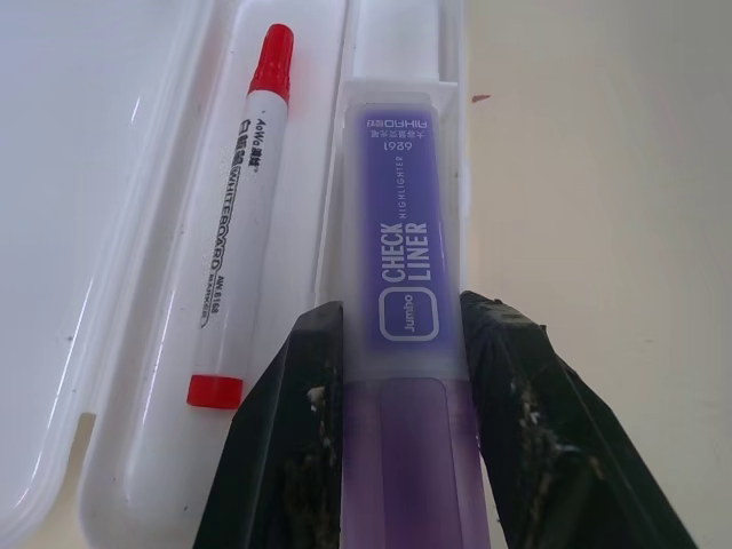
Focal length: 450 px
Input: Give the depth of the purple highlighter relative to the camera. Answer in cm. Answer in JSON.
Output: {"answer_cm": 9.1}
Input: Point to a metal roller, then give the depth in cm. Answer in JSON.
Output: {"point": null, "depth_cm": null}
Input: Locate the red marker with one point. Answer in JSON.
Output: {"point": [240, 217]}
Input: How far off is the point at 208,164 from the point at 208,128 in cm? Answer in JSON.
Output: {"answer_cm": 1.4}
